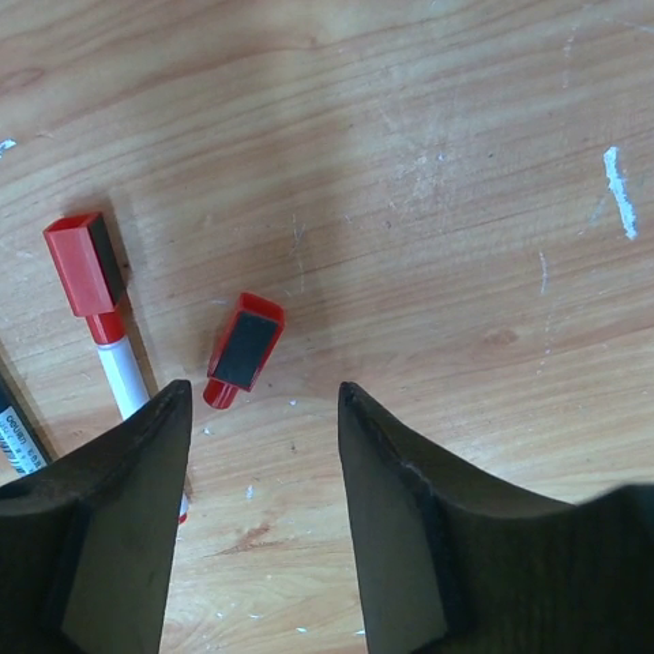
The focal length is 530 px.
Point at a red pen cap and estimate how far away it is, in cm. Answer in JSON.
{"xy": [79, 245], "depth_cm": 12.7}
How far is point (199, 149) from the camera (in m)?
0.13
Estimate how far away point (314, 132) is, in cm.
12.7
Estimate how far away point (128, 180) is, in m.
0.13
